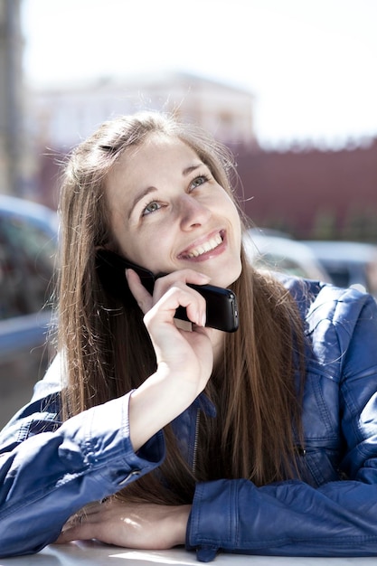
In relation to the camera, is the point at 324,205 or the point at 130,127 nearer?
the point at 130,127

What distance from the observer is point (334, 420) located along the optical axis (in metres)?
1.99

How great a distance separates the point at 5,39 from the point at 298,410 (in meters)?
15.5

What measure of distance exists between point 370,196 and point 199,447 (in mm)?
32793

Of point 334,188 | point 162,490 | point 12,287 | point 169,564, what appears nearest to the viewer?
point 169,564

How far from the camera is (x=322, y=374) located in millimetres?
2031

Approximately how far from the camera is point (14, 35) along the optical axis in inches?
631

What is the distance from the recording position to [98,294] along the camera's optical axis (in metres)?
2.22

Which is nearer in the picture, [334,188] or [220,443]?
[220,443]

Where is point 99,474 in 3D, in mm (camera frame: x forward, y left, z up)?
(1609, 182, -393)

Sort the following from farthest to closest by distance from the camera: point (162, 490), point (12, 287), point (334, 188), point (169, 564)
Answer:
point (334, 188) > point (12, 287) > point (162, 490) > point (169, 564)

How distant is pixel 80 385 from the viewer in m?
2.00

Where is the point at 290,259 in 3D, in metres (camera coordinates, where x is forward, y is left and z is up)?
(9.31, -1.21, 0.27)

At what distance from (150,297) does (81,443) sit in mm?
615

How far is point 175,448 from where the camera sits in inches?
78.5

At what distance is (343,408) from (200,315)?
441 millimetres

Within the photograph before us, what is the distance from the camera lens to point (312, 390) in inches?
79.7

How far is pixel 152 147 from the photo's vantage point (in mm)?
2180

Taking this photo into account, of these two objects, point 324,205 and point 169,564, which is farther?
point 324,205

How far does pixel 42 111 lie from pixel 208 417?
7097 centimetres

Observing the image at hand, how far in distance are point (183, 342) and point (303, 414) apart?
1.33 feet

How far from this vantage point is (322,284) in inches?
93.7

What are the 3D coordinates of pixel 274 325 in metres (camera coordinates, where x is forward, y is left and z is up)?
(2.20, -0.24, -0.12)
